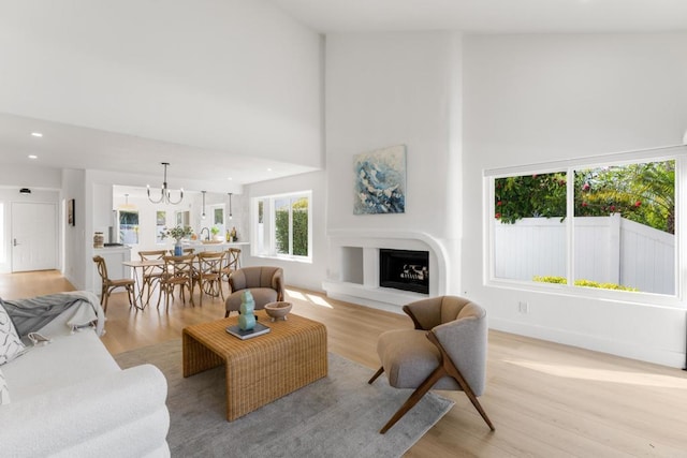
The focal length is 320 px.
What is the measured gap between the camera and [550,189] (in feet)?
12.2

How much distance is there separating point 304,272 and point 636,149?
207 inches

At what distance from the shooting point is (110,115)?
3387mm

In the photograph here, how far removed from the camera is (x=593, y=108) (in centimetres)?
326

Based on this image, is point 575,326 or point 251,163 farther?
point 251,163

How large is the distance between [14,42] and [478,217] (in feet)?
16.9

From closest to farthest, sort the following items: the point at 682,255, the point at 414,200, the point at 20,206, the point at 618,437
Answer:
the point at 618,437 → the point at 682,255 → the point at 414,200 → the point at 20,206

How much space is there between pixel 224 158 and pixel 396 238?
9.35ft

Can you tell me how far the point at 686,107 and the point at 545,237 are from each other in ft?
5.44

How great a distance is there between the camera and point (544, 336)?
3.55m

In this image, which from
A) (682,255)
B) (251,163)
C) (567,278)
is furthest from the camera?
(251,163)

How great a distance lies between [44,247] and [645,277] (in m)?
12.7

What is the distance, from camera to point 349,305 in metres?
5.15

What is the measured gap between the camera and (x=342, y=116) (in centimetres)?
535

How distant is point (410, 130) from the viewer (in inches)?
179

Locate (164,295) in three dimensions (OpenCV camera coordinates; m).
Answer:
(-3.35, 1.25, 5.95)

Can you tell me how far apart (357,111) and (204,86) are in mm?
2287

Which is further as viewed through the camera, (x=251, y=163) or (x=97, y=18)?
(x=251, y=163)

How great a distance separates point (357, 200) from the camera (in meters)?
5.12

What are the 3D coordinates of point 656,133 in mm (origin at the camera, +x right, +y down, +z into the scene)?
(2916, -890, 2959)

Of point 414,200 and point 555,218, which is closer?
point 555,218

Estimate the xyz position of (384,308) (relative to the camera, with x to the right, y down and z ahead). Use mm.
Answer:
(629, 1209, 4832)

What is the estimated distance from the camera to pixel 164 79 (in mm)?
3775
